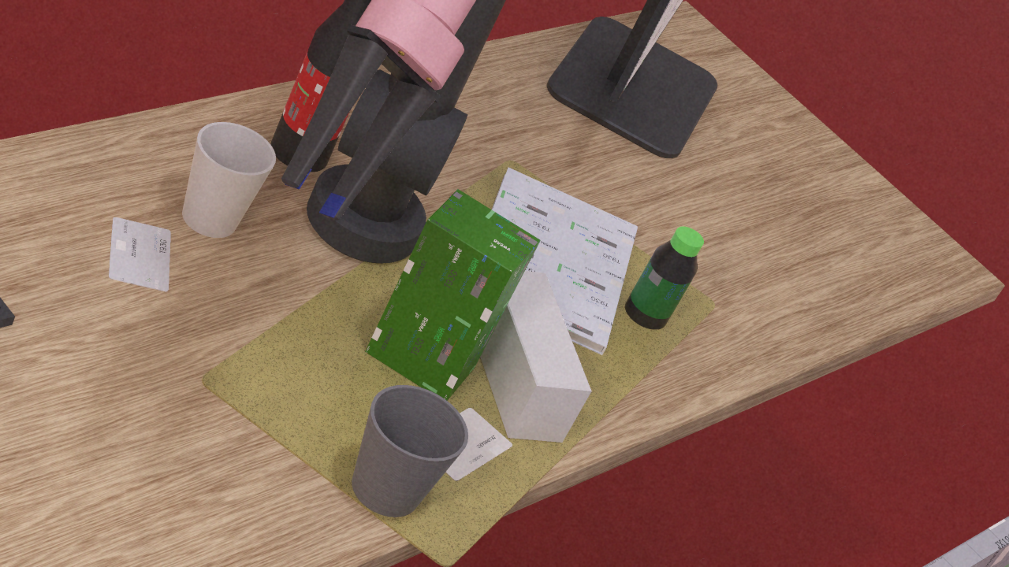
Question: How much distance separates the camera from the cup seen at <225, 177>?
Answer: It's 6.2 ft away.

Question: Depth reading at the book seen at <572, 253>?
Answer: It's roughly 6.9 ft from the lens.

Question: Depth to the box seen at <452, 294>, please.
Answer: Approximately 6.0 ft.

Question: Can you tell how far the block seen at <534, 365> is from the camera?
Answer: The depth is 6.1 ft.

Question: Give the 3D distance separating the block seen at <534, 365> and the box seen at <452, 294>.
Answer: About 0.3 ft apart.

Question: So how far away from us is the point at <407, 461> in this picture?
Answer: About 5.6 ft from the camera.

